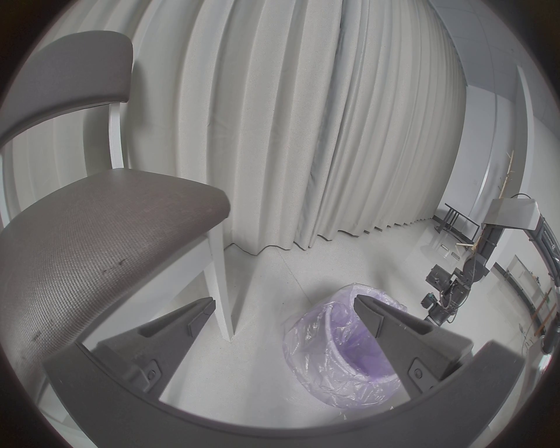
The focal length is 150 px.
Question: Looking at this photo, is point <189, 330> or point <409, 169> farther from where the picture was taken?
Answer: Point <409, 169>.

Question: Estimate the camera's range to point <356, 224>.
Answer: 37.8 in.

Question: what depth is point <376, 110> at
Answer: 21.7 in.

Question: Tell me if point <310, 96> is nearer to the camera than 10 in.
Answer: Nope.

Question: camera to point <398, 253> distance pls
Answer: 37.3 in.

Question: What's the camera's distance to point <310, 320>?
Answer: 10.3 in.

